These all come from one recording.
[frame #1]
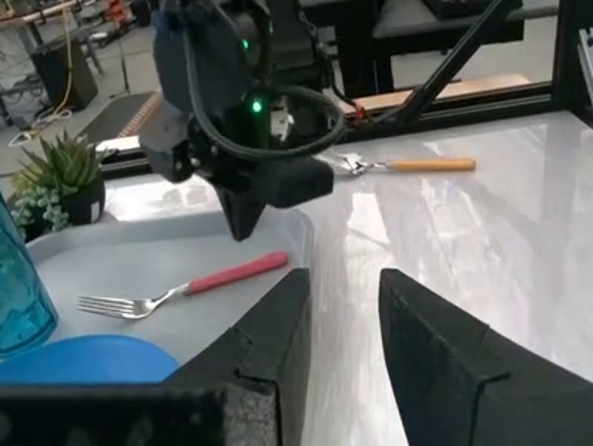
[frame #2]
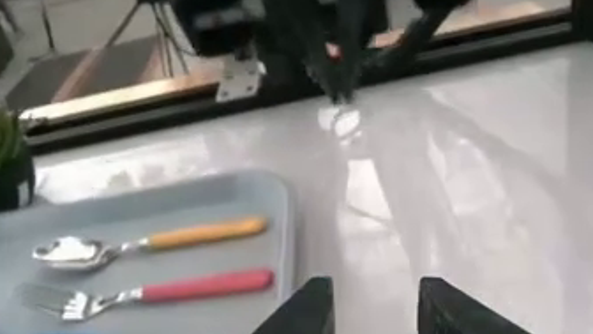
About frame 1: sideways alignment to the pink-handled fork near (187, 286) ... left: 122 mm
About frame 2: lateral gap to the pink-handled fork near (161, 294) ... left: 133 mm
